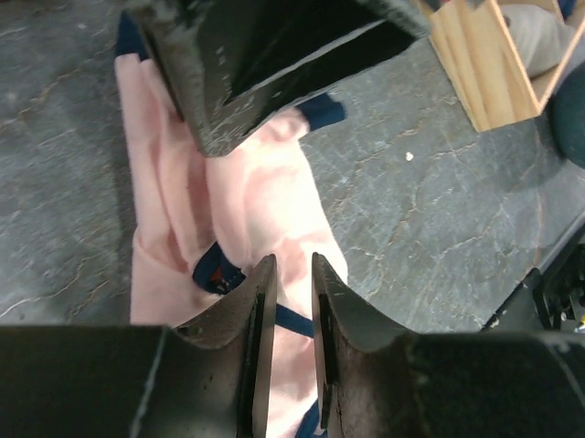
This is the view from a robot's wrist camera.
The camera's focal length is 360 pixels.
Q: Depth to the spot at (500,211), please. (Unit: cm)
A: Its depth is about 31.7 centimeters.
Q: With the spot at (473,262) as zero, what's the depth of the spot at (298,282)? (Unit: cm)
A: My estimate is -12.3 centimeters.
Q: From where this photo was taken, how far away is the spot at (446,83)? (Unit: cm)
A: Depth: 28.5 centimeters.
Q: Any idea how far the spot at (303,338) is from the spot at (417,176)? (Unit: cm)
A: I get 14.2 centimeters.
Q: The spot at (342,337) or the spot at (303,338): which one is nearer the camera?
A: I'd say the spot at (342,337).
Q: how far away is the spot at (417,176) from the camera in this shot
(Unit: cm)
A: Somewhere near 25.3 centimeters.
